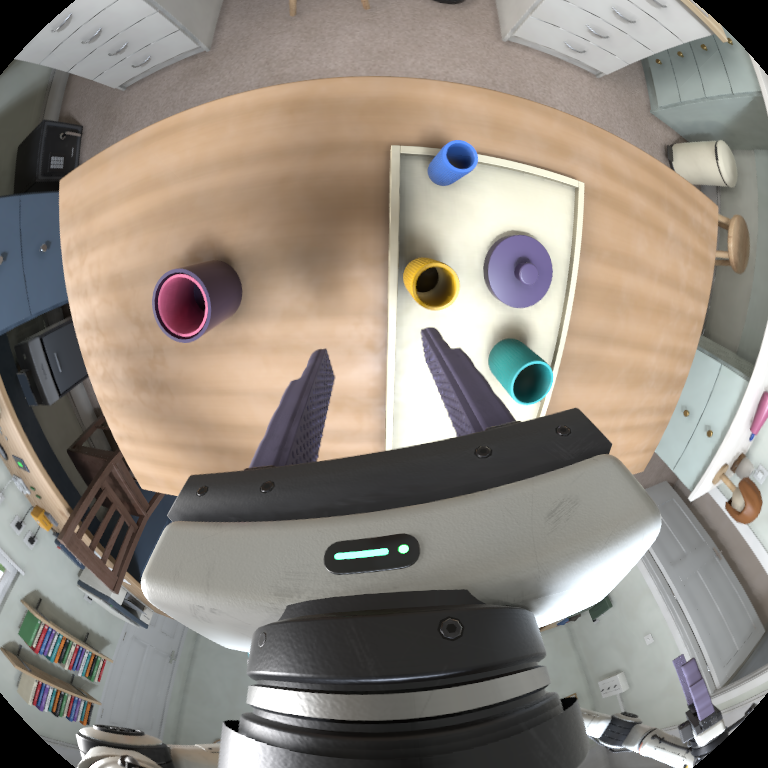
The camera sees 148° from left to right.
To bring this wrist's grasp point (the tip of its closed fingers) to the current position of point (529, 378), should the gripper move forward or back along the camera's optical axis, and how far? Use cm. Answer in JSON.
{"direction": "forward", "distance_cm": 7.8}

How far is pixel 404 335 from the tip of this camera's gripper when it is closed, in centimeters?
9.0

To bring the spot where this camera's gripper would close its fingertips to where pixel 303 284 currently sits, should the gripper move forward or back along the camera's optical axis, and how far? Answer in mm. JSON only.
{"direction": "forward", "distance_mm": 62}

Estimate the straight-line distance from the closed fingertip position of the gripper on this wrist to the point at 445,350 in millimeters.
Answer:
63

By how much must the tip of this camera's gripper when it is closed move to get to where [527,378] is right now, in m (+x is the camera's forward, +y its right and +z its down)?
(0.081, 0.156, 0.015)

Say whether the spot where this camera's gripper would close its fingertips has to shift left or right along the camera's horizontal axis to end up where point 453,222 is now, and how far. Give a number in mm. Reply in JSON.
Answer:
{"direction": "right", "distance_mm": 69}

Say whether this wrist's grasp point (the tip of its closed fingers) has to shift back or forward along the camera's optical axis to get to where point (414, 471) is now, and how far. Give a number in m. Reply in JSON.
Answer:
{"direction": "back", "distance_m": 0.136}

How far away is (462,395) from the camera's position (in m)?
0.117

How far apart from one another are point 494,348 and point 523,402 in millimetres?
66

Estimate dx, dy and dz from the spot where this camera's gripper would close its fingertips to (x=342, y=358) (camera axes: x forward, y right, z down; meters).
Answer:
(0.100, -0.038, -0.006)

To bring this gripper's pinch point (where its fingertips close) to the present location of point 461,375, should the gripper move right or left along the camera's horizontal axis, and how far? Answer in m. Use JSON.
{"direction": "right", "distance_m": 0.040}

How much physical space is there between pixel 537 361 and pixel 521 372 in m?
0.064

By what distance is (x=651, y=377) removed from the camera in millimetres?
336

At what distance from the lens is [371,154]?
214mm

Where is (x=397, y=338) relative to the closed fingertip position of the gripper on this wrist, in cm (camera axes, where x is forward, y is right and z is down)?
(8.3, 1.9, -2.4)

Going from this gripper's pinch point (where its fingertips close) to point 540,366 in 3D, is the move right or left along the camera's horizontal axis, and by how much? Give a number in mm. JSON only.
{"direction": "right", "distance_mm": 159}

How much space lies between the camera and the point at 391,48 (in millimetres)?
611

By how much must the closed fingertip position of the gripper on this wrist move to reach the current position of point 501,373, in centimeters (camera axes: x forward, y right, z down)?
(6.2, 11.8, 1.1)

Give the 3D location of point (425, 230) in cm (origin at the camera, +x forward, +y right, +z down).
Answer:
(24.2, 3.8, -13.9)

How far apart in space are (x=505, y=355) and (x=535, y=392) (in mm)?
48
